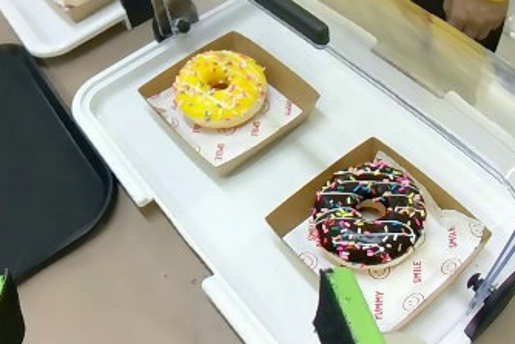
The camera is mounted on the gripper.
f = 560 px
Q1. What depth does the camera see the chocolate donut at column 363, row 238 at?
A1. approx. 430mm

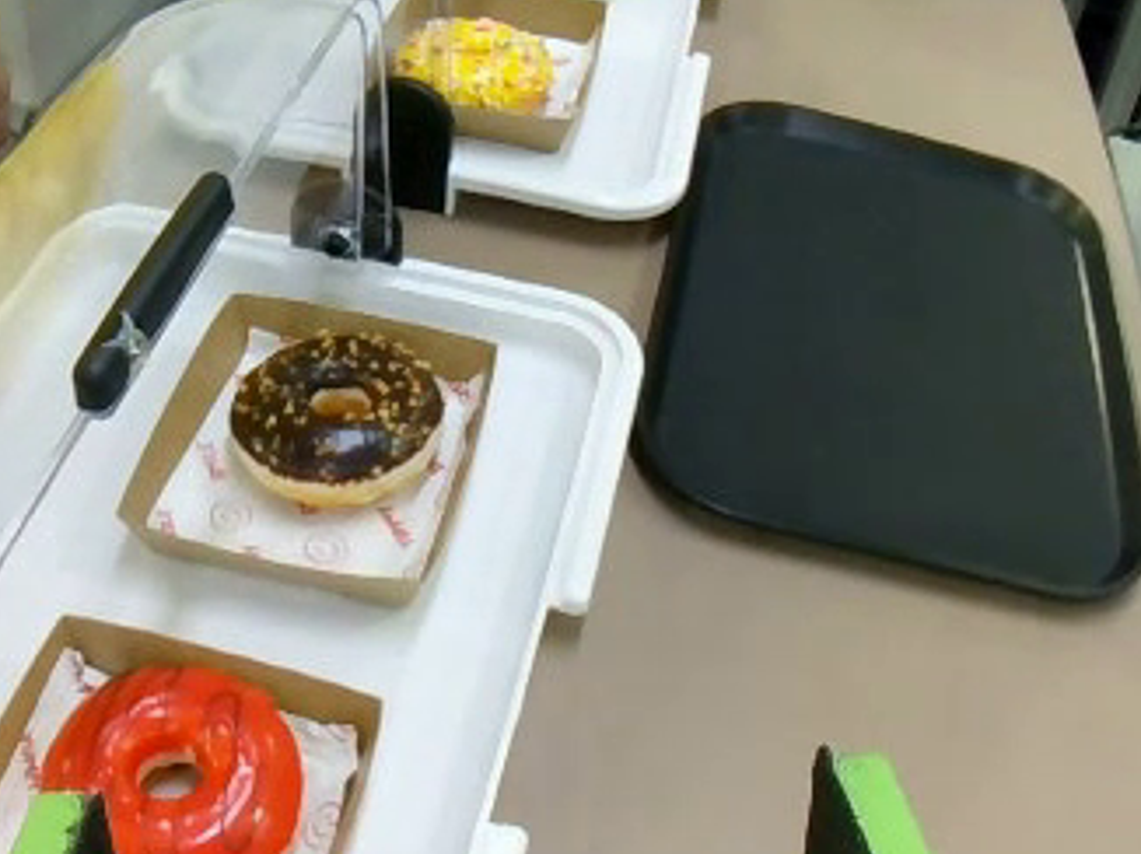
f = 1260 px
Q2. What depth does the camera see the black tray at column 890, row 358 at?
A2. approx. 621mm

